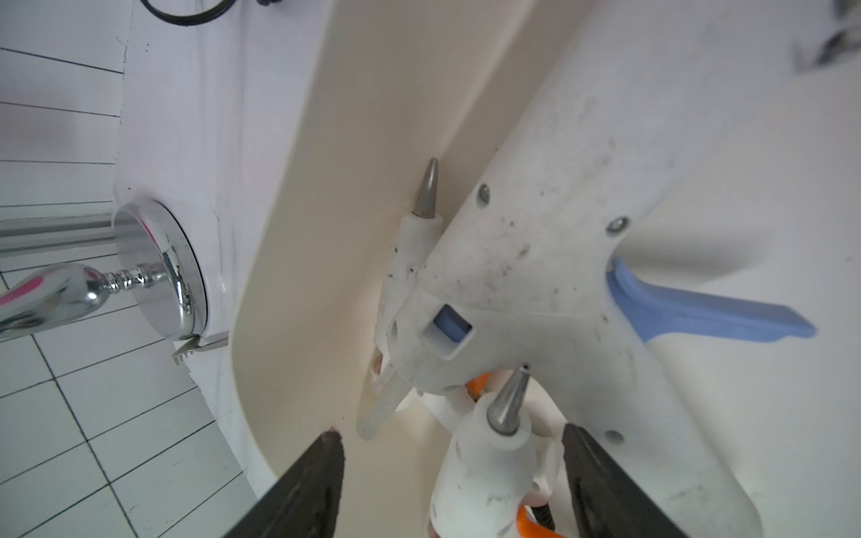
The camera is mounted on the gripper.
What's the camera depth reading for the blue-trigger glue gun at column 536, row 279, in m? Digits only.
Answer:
0.074
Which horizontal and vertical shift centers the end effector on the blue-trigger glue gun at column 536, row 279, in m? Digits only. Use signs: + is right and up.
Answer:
(0.023, 0.052)
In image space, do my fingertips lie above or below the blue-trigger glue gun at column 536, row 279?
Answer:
below
